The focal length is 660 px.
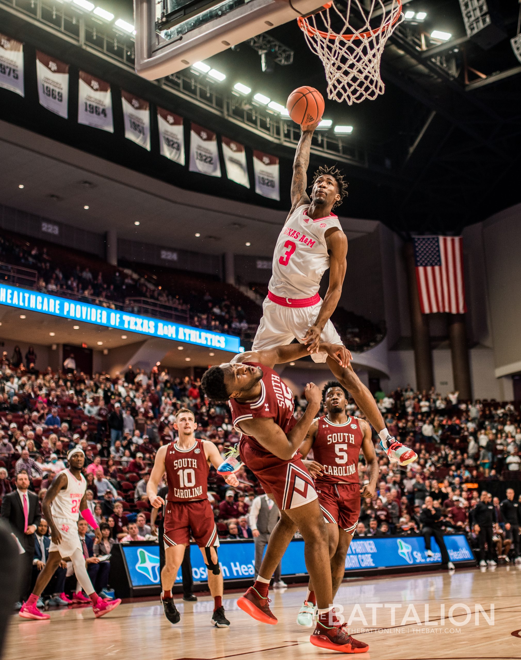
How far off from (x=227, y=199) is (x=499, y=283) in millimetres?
14219

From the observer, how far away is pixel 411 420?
89.6 feet

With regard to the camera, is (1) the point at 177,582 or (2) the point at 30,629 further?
(1) the point at 177,582

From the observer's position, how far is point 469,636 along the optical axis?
4.45m

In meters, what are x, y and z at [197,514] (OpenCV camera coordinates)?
(-0.66, 1.96, 7.01)

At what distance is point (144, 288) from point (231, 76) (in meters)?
9.71

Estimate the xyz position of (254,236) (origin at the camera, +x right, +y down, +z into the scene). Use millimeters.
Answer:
(-311, -4604, 32500)

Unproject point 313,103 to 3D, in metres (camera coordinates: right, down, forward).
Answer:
(0.49, -2.08, 6.07)

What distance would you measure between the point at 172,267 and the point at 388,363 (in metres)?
12.1

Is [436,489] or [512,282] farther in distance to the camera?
[512,282]

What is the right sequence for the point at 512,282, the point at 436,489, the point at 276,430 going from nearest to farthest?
the point at 276,430 → the point at 436,489 → the point at 512,282

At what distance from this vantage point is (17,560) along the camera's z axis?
4.35 ft

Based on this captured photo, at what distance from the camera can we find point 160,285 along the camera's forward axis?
30844 mm

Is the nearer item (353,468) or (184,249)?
(353,468)

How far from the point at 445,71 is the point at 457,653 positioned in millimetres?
23887

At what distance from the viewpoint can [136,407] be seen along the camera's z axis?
19.9 meters

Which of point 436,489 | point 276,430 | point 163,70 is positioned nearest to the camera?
point 276,430

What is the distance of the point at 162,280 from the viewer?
3142cm

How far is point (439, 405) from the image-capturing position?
29.6 meters

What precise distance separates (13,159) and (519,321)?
2360 centimetres

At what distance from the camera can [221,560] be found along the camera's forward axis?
11.4 metres

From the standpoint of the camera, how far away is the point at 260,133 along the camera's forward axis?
91.8 ft

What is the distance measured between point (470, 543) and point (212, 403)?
10.0 meters
